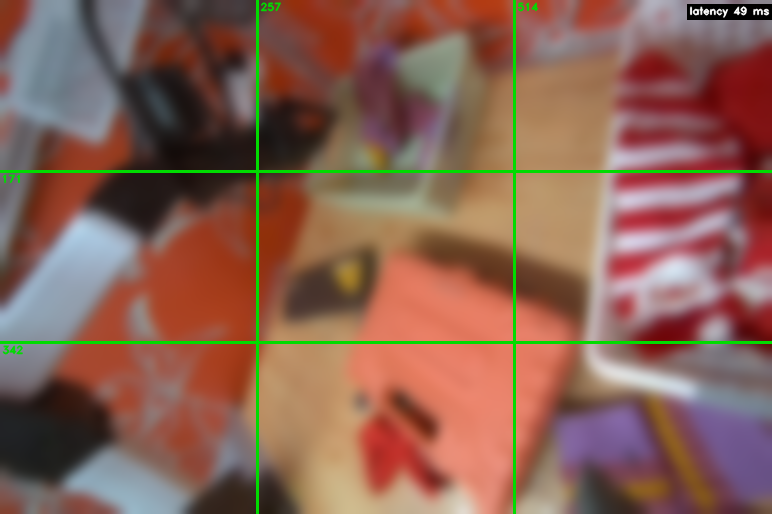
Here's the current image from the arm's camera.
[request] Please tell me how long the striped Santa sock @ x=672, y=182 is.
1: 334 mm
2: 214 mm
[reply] 2
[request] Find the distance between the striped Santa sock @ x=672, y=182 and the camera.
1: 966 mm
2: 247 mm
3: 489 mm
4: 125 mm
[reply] 2
